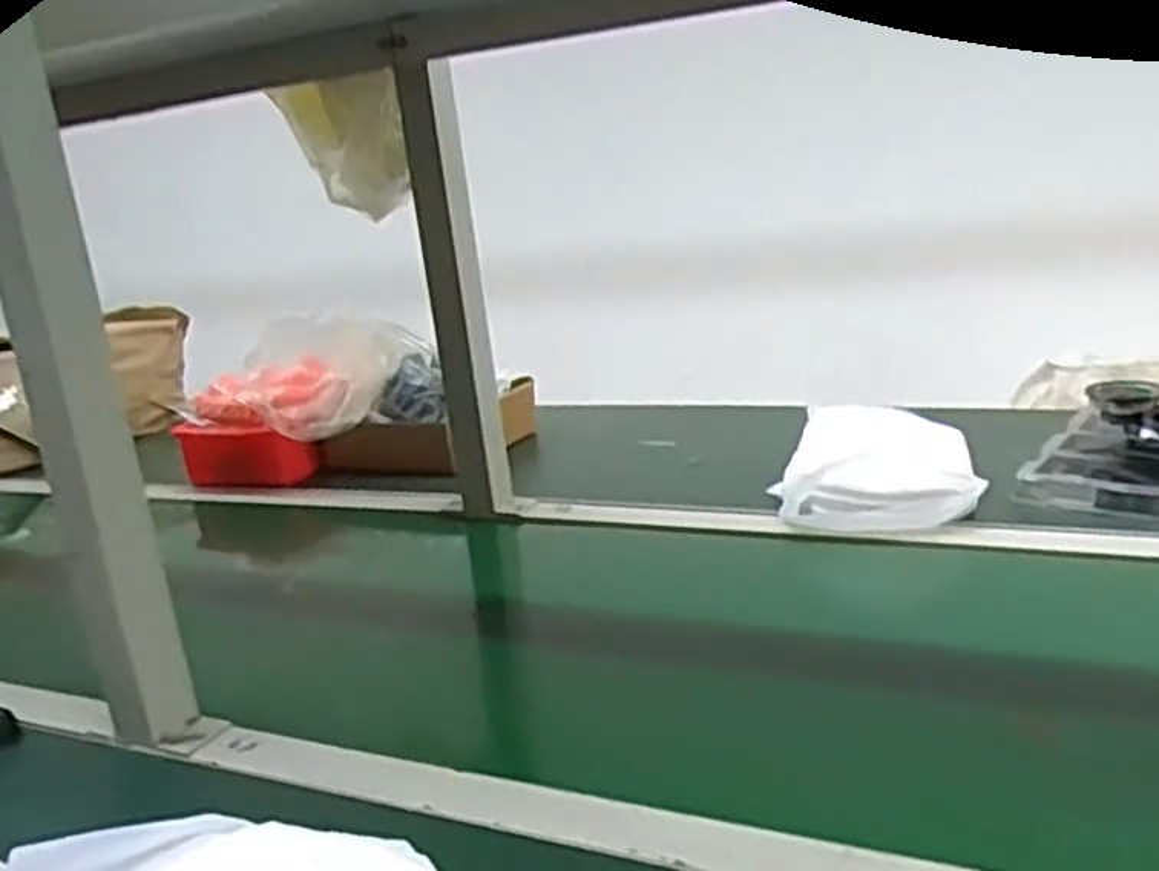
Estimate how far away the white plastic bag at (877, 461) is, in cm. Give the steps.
Endpoints: (771, 486), (988, 486)
True size ≈ 21.7 cm
Apparent size = 988 - 771 = 217 px
Focal length ≈ 1040 px
Depth = focal length × true size / apparent size = 1040 × 21.7 / 217 = 104.0 cm
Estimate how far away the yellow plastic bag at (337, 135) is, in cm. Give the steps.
Endpoints: (352, 74), (378, 222)
True size ≈ 14.4 cm
Apparent size = √((378 - 352)² + (222 - 74)²) = 150 px
Depth = focal length × true size / apparent size = 1040 × 14.4 / 150 = 99.8 cm
